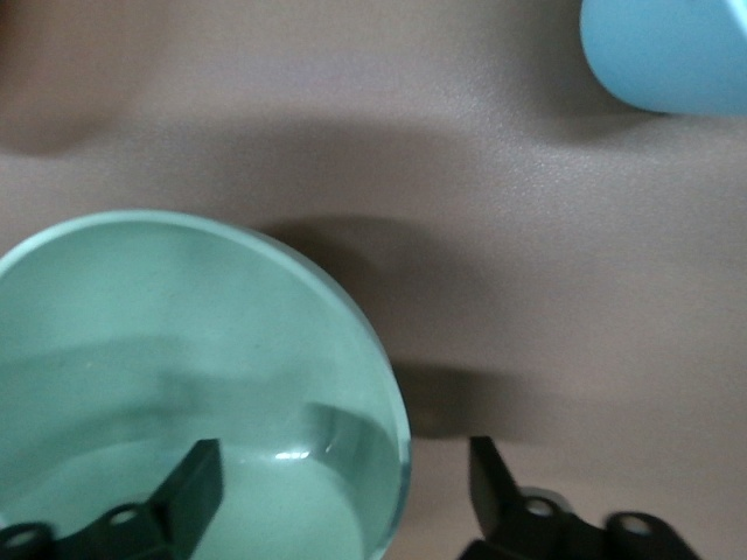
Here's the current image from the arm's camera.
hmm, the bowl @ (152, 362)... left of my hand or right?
Left.
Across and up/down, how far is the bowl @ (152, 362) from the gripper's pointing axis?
7.6 centimeters to the left, then 2.7 centimeters up.
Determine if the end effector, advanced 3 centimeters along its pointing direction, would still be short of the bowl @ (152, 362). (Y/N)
N.
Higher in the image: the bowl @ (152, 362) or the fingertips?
The bowl @ (152, 362).
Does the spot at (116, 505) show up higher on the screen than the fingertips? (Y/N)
N.
